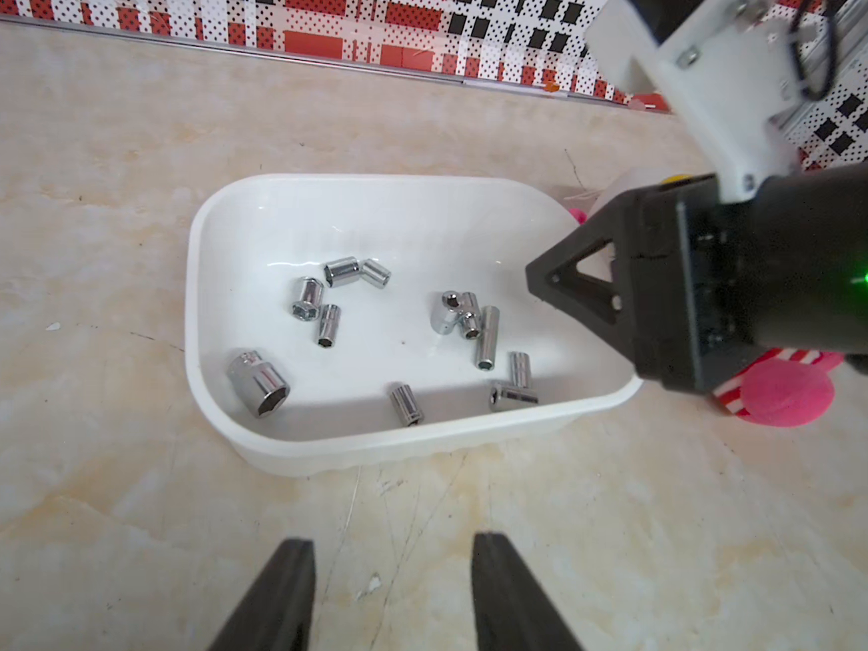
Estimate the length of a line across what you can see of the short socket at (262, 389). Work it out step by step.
Physical span ~ 3.5 cm
Endpoints: (235, 357), (277, 408)
Span in pixels = sqrt((277 - 235)**2 + (408 - 357)**2) = 66 px
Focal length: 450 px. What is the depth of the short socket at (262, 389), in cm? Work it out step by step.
Distance = focal length * physical span / span in pixels = 450 * 3.5 / 66 = 23.9 cm
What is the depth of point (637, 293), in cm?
16.8
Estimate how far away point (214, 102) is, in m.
0.41
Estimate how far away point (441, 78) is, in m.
0.58
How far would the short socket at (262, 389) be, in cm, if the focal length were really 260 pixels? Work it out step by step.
Distance = focal length * physical span / span in pixels = 260 * 3.5 / 66 = 13.8 cm
